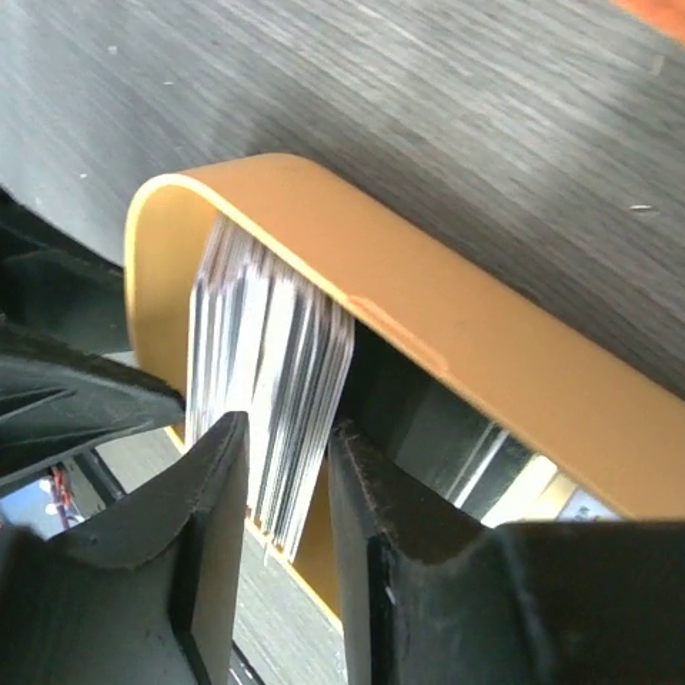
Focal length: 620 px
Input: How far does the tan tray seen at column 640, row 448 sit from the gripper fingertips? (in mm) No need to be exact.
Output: 76
